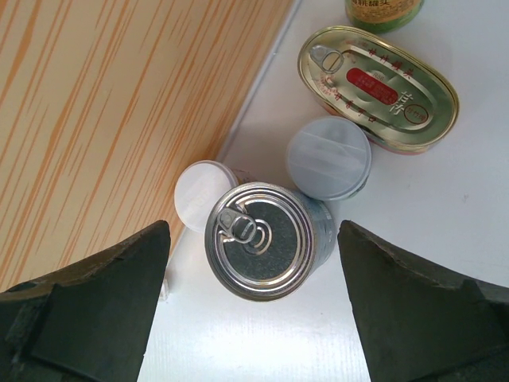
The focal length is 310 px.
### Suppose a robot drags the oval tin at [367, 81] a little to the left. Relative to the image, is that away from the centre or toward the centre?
toward the centre

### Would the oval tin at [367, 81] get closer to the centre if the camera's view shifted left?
no

